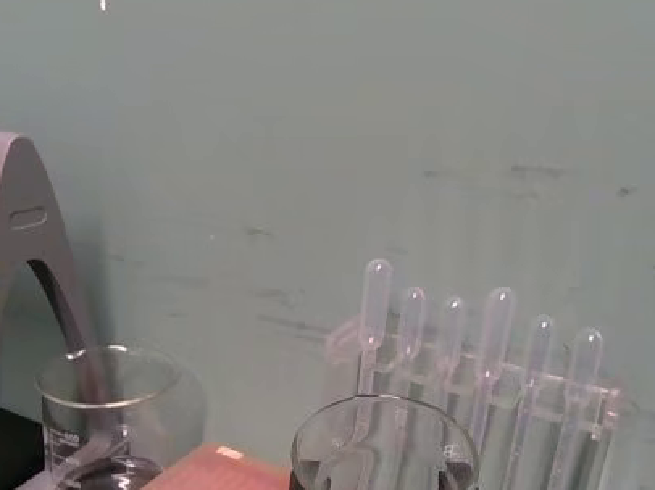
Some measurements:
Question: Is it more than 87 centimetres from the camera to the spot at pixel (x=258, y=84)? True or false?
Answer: False

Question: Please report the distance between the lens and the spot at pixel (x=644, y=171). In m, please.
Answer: 0.323 metres

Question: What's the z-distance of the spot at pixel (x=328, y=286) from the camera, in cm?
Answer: 42.1 centimetres

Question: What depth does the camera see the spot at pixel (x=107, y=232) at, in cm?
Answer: 49.8 centimetres

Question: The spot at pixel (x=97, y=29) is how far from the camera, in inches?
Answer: 18.2 inches

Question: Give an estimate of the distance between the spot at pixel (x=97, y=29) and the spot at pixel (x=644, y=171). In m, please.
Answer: 0.370 metres

